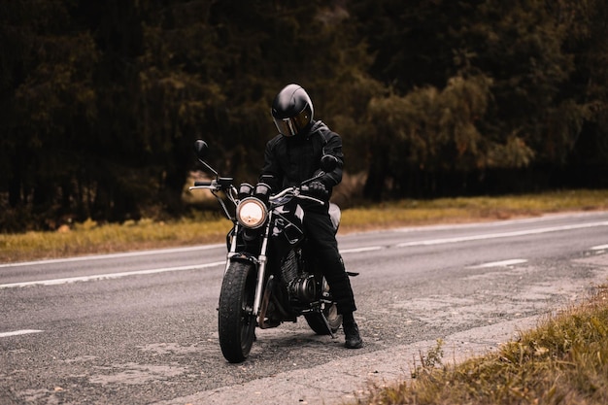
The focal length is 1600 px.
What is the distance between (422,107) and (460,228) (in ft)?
59.3

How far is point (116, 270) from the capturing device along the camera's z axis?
21.6 m

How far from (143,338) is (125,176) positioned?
3349cm

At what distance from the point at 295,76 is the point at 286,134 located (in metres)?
43.5

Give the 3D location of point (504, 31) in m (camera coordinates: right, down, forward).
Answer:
(7.99, -6.81, 63.77)

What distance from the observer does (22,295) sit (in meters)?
17.3

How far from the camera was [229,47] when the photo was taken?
51888 millimetres

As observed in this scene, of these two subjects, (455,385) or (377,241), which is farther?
(377,241)

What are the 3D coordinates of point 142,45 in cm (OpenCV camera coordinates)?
(-482, -469, 4770)

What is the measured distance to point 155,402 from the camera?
31.2 feet

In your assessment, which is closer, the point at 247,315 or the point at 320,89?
the point at 247,315

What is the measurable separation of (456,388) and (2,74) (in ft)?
109

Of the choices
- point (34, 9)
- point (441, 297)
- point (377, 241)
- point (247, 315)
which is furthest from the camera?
point (34, 9)

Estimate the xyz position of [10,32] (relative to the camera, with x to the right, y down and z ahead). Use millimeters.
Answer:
(-7393, -4277, 40297)

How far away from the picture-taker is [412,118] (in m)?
53.6

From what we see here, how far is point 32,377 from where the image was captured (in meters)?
10.6

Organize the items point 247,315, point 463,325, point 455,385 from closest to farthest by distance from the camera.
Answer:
point 455,385
point 247,315
point 463,325

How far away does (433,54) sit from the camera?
215 feet

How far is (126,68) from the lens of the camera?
46.9m

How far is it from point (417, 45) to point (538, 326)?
55.0 m

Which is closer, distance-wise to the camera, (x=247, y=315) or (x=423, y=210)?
(x=247, y=315)

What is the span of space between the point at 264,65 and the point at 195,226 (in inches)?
742

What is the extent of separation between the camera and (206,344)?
41.6 feet
